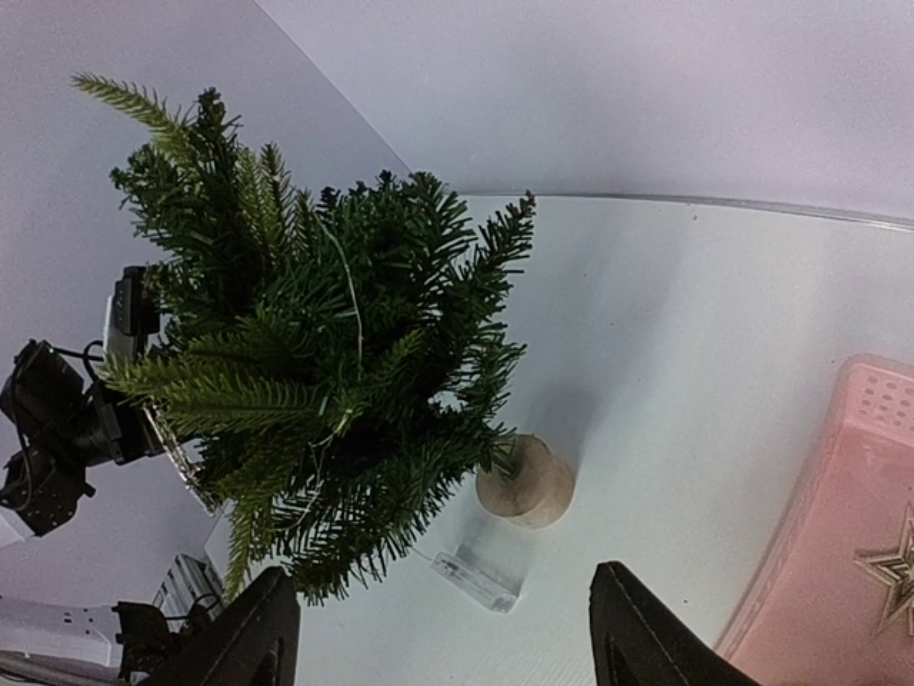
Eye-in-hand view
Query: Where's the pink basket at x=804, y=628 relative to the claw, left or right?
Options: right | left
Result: right
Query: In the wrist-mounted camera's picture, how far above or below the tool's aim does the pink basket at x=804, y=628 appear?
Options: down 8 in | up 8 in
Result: down 8 in
